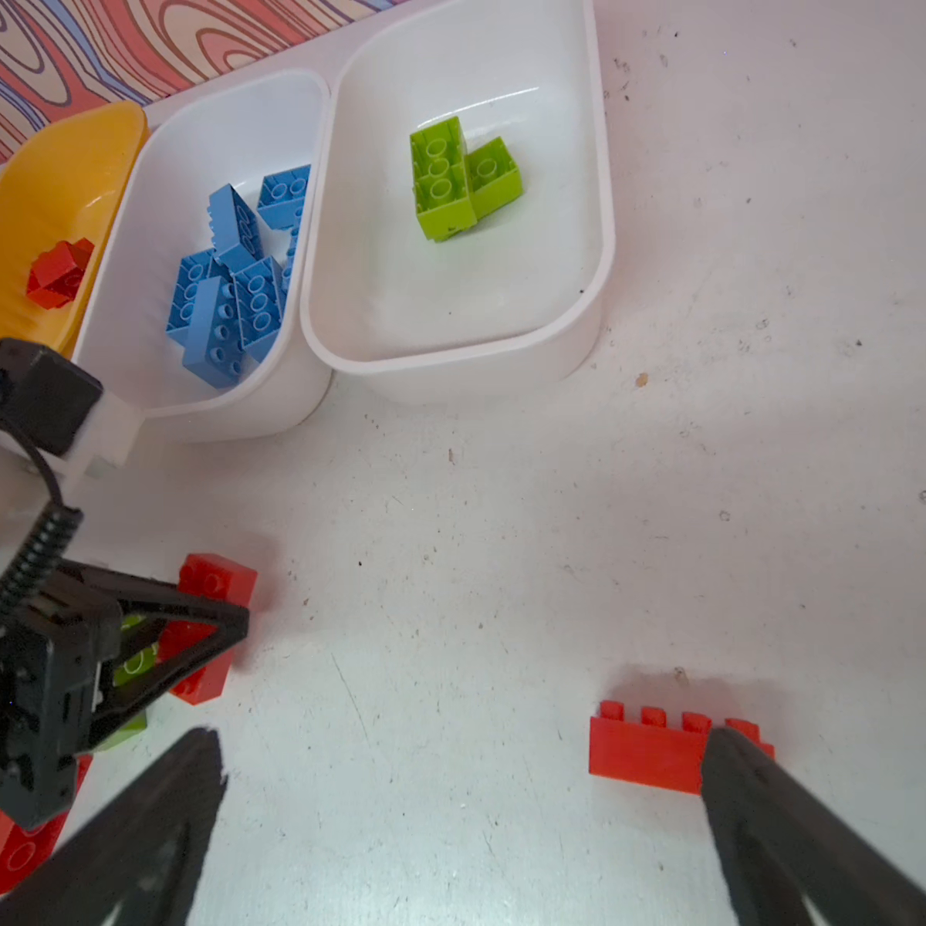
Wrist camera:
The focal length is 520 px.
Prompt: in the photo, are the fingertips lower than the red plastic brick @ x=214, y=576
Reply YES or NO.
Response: YES

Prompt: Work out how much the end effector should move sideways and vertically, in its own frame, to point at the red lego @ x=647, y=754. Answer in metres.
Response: right by 0.073 m, down by 0.092 m

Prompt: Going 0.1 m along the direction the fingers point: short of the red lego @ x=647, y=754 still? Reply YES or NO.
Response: NO

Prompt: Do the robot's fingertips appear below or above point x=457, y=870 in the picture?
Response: above

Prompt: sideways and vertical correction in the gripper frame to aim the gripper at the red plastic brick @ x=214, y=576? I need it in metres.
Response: left by 0.118 m, down by 0.079 m

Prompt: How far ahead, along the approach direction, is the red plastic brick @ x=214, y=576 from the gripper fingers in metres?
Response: roughly 0.148 m

